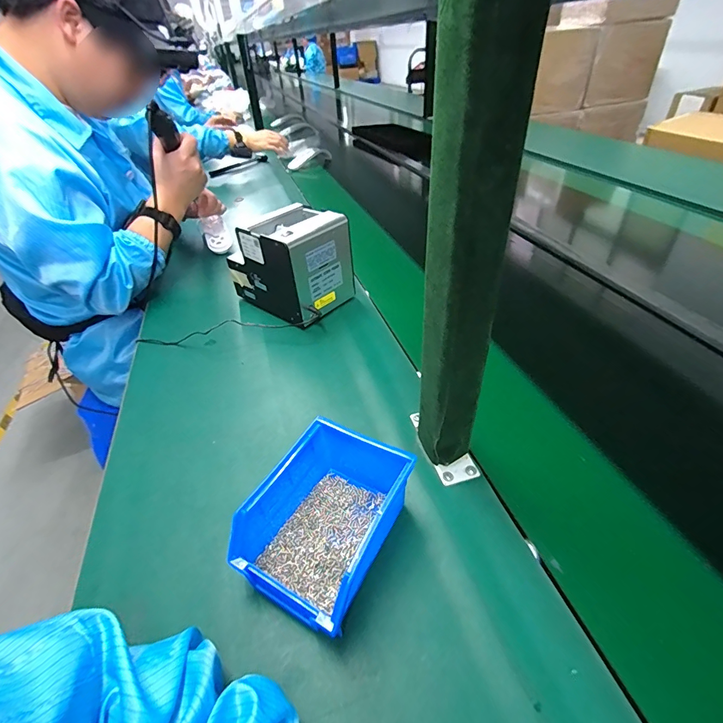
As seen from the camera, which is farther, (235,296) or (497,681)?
(235,296)

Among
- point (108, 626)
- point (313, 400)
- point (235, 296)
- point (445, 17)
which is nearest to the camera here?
point (445, 17)

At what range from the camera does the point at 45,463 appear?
1.27m

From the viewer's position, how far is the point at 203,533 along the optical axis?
0.37m

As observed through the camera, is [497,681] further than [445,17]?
Yes

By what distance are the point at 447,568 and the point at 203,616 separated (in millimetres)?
206

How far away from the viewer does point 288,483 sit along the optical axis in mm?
347

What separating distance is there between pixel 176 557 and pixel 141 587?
3.3 centimetres

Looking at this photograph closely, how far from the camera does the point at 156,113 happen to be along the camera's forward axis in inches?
24.64

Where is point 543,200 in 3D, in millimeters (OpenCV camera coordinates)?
(1109, -983, 2368)

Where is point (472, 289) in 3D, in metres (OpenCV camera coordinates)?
(0.082, -0.053, 0.286)

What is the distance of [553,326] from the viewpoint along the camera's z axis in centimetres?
122.6

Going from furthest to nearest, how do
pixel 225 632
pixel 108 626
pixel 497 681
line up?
pixel 225 632 → pixel 497 681 → pixel 108 626

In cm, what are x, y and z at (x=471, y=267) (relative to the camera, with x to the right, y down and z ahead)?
(7.8, -6.7, 27.5)

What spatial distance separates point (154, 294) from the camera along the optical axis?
755 mm

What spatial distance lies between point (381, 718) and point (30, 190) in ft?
2.46

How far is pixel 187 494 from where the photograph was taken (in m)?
0.41

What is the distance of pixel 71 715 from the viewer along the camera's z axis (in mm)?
196

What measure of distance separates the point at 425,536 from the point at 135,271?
62.6 cm

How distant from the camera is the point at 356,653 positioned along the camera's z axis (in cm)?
29.3

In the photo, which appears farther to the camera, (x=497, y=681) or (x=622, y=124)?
(x=622, y=124)

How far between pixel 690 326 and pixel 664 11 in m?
2.30

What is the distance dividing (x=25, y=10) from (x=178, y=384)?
0.65 m
